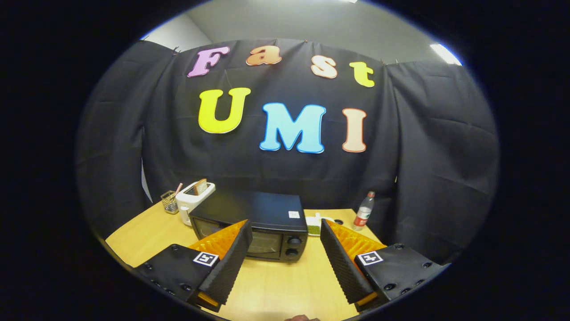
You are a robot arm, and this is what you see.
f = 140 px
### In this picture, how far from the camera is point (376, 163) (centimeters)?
84.6cm

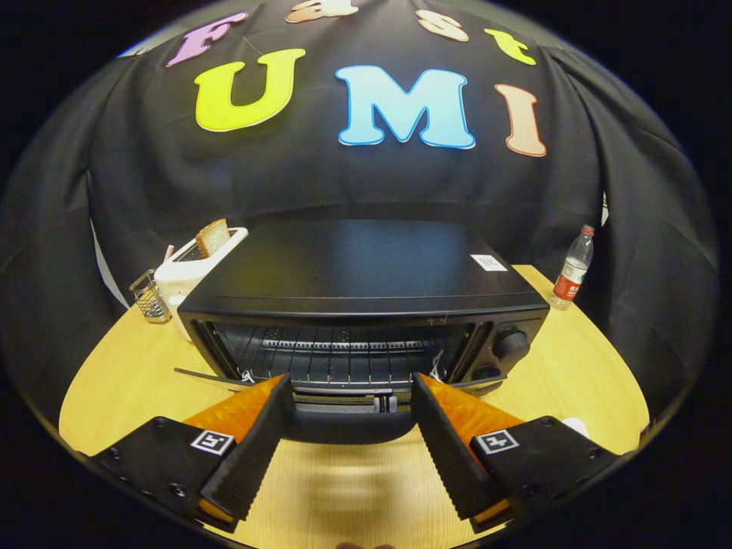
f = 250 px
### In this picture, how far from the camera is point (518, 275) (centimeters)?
21.0cm

